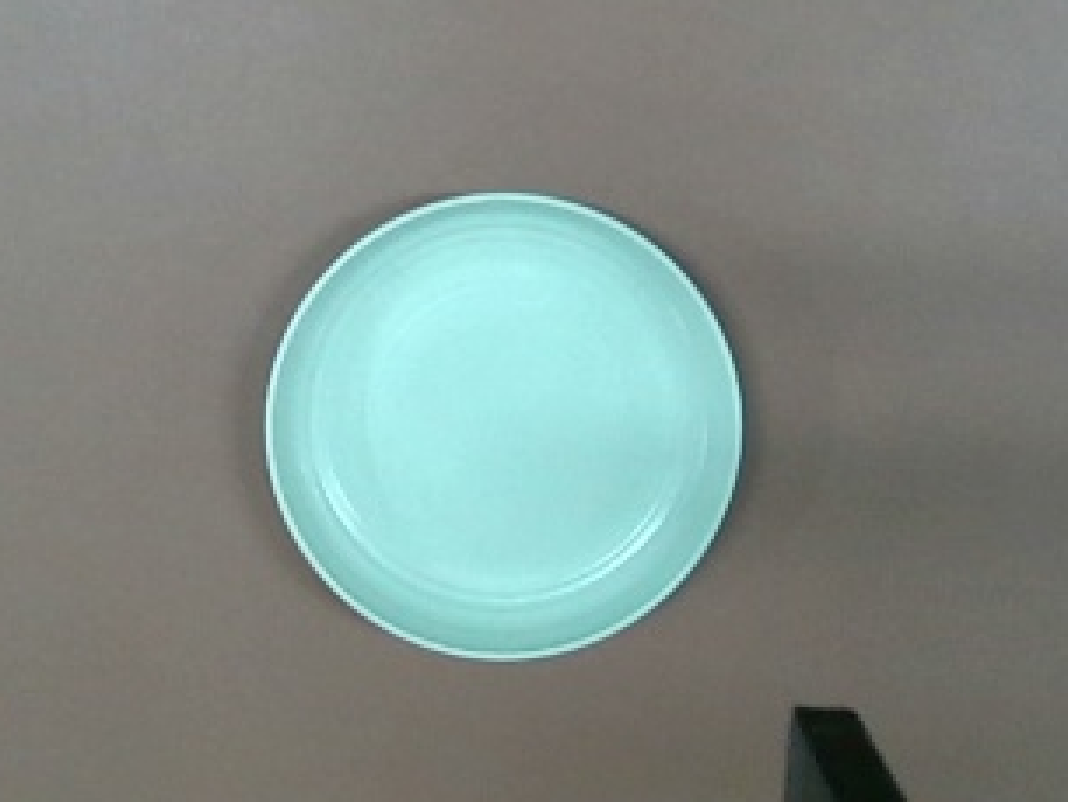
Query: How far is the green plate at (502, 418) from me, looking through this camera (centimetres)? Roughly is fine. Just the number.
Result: 59
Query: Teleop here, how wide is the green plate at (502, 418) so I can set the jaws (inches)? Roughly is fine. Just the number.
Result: 8
